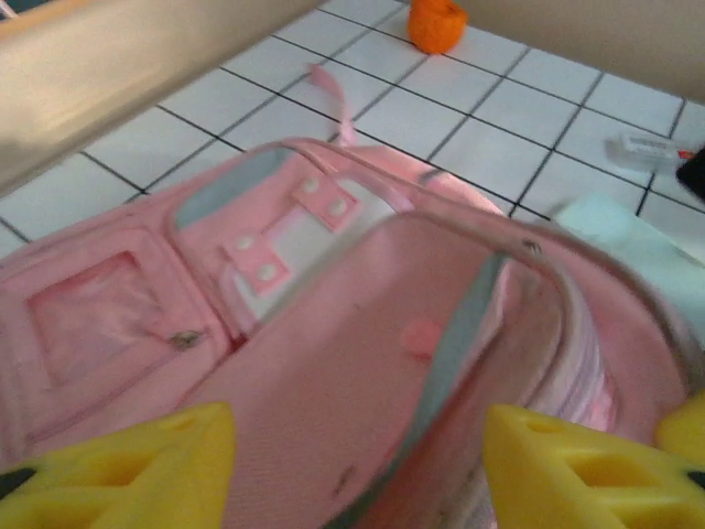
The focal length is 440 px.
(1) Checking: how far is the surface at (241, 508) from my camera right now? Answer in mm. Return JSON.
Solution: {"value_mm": 199}
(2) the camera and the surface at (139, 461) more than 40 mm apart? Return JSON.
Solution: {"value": true}
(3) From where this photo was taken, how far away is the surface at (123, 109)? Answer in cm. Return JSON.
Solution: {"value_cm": 49.1}
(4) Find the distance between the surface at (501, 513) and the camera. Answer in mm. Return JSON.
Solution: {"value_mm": 85}
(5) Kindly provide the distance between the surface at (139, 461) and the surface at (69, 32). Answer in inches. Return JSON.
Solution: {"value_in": 19.5}
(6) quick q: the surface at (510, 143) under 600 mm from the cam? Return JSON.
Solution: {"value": true}
